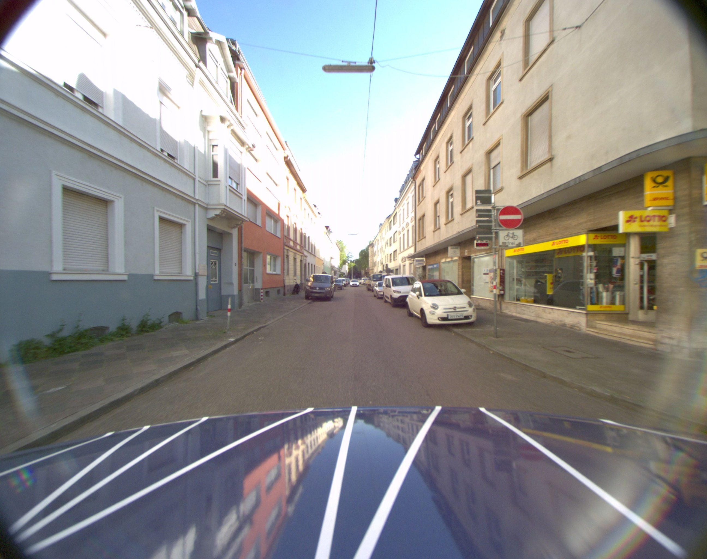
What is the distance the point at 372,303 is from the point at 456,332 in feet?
30.0

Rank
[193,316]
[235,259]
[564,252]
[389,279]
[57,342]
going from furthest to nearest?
[389,279]
[235,259]
[193,316]
[564,252]
[57,342]

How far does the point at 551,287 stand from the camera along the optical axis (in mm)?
8110

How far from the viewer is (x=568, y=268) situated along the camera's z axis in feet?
24.4

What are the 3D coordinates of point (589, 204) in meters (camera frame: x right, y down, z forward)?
(5.92, -1.96, 6.25)

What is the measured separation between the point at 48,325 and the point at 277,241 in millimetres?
13979

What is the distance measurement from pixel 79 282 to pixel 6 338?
1407mm

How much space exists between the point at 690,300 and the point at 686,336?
0.66m

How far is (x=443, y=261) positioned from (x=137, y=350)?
16066 mm

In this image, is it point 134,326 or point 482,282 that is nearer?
point 134,326

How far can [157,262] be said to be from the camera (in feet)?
24.8

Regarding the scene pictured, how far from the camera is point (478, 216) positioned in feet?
19.9

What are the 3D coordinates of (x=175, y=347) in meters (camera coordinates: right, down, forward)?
(-4.31, 1.56, 5.97)

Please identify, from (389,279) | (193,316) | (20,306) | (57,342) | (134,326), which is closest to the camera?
(20,306)

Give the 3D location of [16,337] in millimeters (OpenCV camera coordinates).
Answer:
(-5783, 936, 4248)

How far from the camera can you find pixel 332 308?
1447 centimetres

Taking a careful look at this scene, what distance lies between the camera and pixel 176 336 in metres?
6.92

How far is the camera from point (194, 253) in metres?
8.90

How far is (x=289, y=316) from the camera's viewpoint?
37.4ft

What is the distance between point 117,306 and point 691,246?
39.0ft

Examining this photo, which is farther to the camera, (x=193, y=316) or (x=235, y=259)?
(x=235, y=259)

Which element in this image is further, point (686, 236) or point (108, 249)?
point (108, 249)

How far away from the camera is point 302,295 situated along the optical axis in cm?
2262
